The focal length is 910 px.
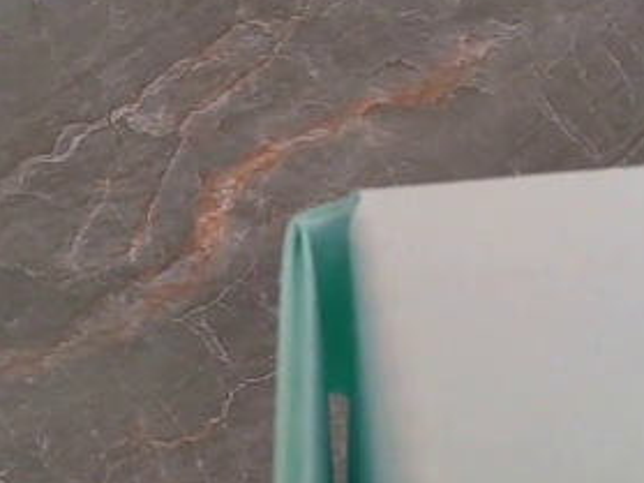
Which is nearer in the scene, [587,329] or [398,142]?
[587,329]

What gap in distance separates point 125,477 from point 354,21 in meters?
0.121

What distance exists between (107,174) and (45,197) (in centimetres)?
1.4

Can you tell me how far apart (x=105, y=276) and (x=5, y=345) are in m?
0.025

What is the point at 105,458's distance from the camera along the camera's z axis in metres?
0.186

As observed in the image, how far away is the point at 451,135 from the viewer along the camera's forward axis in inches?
8.78

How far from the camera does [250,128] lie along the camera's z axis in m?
0.215

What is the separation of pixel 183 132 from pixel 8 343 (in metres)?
0.061

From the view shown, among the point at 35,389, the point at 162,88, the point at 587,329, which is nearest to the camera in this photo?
the point at 587,329

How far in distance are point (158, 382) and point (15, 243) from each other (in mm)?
43

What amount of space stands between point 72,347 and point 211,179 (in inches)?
1.92

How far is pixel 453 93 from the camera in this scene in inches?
8.92

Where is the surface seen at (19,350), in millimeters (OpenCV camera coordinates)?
(-63, 23, 190)

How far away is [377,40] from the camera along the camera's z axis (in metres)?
0.228

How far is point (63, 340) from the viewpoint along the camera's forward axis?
7.57 inches

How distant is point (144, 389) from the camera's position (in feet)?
0.628

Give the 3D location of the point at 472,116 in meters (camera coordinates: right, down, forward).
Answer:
(0.037, -0.030, 0.225)

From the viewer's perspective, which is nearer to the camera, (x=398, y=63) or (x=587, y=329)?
(x=587, y=329)

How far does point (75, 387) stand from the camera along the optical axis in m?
0.189

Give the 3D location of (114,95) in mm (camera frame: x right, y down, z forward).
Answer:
(-47, -33, 212)

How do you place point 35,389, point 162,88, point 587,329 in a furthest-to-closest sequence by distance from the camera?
point 162,88, point 35,389, point 587,329

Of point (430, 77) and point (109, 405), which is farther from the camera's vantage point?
point (430, 77)

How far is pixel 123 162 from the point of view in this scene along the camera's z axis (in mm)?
207
